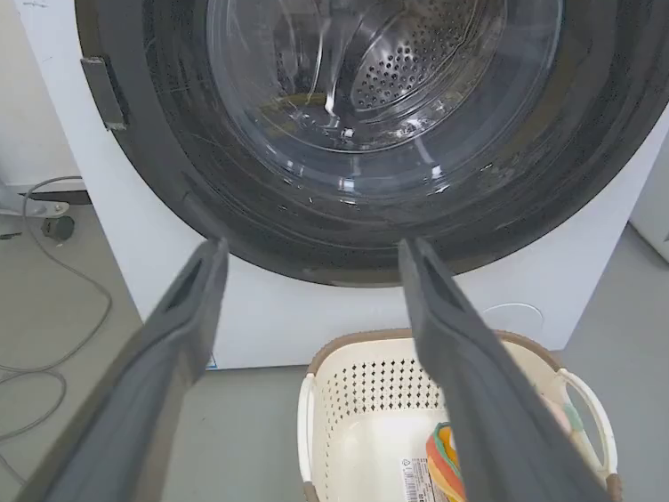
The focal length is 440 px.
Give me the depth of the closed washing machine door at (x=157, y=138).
roughly 38 cm

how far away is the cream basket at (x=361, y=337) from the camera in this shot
roughly 55 cm

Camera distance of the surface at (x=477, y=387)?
roughly 7 cm

